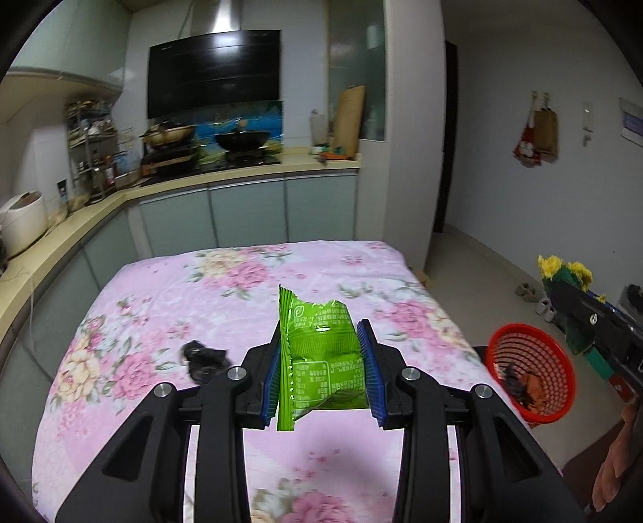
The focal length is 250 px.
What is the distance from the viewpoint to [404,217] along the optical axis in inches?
43.45

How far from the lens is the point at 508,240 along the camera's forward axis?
1.677 metres

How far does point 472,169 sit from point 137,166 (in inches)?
104.61

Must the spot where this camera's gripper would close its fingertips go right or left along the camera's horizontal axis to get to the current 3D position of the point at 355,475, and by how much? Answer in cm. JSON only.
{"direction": "right", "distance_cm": 3.3}

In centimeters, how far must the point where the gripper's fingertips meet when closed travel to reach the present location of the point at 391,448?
17.2

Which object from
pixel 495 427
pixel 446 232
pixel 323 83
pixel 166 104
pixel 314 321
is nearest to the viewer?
pixel 495 427

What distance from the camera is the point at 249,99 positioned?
120.0 centimetres

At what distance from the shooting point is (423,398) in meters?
0.061

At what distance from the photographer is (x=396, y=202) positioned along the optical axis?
1.052m

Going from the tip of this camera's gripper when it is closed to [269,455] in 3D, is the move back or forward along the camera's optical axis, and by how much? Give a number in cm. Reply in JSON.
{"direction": "forward", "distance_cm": 5.7}

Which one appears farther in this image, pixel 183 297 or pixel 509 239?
pixel 509 239

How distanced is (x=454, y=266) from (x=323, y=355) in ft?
6.553

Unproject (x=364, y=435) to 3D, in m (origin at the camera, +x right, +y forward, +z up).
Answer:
(0.044, 0.207, -0.171)

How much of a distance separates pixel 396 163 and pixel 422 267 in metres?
0.629

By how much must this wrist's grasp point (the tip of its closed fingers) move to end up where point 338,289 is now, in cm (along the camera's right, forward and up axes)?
(3.0, 28.8, -0.2)

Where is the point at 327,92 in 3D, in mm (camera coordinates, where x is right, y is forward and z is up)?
(48, 1385, 1188)

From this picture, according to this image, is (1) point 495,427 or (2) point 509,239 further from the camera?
(2) point 509,239

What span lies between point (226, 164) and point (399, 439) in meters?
1.315

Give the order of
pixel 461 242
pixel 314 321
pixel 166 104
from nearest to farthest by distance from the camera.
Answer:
1. pixel 314 321
2. pixel 166 104
3. pixel 461 242

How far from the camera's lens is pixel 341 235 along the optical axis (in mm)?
1369

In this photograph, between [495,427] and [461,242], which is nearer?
[495,427]

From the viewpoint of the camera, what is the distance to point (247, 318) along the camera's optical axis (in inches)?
14.02

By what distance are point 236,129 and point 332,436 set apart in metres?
1.178

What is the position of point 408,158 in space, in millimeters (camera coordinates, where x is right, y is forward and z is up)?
(383, 958, 472)

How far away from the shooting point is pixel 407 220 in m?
1.119

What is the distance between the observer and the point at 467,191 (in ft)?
6.533

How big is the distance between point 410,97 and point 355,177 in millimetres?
514
